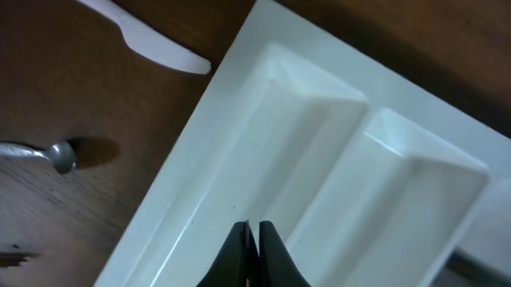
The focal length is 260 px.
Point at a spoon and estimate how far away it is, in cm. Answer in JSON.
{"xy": [59, 154], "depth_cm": 21.6}
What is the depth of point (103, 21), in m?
0.21
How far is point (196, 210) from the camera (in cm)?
21.3
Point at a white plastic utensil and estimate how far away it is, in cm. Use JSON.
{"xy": [146, 41], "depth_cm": 20.9}
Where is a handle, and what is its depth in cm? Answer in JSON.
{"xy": [13, 150], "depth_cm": 21.9}
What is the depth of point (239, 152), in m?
0.21
